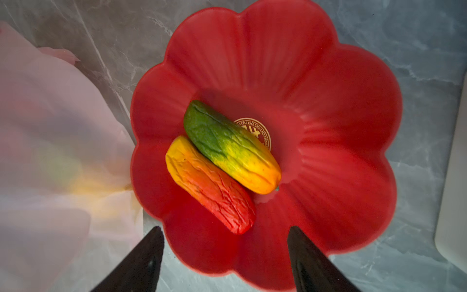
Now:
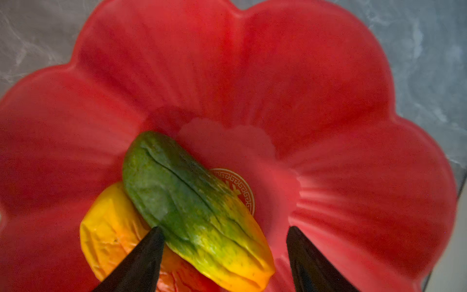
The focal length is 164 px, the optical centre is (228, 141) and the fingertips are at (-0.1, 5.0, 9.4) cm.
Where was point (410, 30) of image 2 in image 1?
out of view
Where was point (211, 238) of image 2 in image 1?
[233, 146]
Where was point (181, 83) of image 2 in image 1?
[214, 65]
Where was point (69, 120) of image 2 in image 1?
[161, 95]
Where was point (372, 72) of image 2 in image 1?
[319, 24]
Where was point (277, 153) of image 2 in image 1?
[281, 100]
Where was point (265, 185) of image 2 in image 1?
[277, 125]
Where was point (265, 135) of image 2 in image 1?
[270, 89]
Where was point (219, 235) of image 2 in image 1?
[237, 145]
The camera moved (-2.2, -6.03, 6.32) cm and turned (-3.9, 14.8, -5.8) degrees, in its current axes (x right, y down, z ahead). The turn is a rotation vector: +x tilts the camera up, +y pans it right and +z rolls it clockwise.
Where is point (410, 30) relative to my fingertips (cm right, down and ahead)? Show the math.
In image 1: out of view, so can't triangulate
Estimated depth ≈ 12.5 cm
Right of the camera ≈ 14.0 cm
Down from the camera ≈ -7.9 cm
From the fingertips = (right, down, depth) − fingertips = (14.0, -7.9, 12.5) − (-0.1, 5.0, 9.4) = (14.1, -12.9, 3.1) cm
Between the fingers? no
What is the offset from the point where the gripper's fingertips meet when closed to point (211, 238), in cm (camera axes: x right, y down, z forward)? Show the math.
In image 1: (233, 146)
Lens distortion: small
Without the rotation = (233, 146) rotated by (3.9, -14.8, 5.8) degrees = (190, 133)
Shift in y = 133 − 238 = -105 px
Pixels from centre = 133 − 141 = -8 px
Depth = (focal length × move down − pixels from centre × move ahead) ÷ shift = (164 × (-6.03) − (-8) × 6.32) ÷ (-105) = (-988.92 − (-50.56)) ÷ (-105) = -938.36 ÷ (-105) = 8.9 cm
Right of the camera ≈ -0.9 cm
Down from the camera ≈ 5.0 cm
From the fingertips = (right, down, depth) − fingertips = (-0.9, 5.0, 8.9) − (-0.1, 5.0, 9.4) = (-0.8, 0.0, -0.5) cm
Between the fingers? yes
